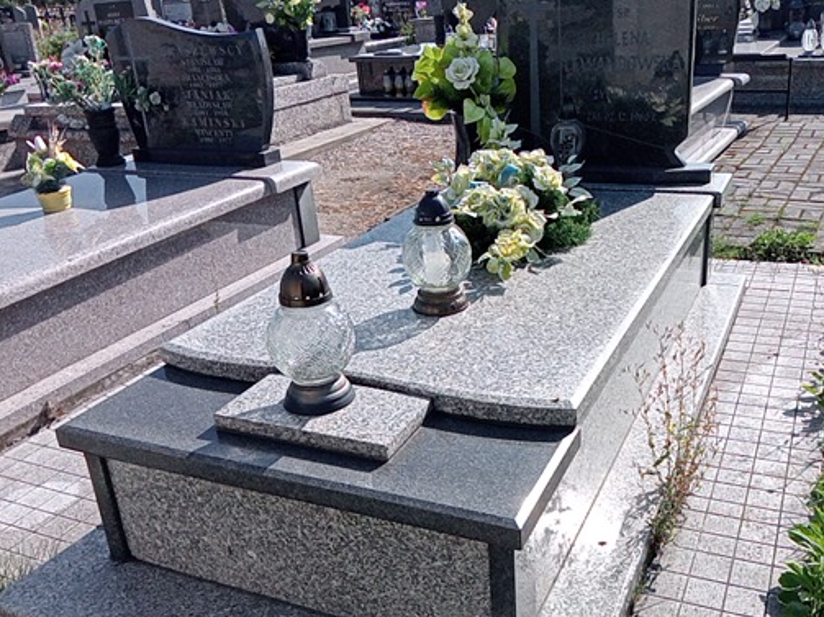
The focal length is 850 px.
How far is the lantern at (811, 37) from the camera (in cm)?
713.8
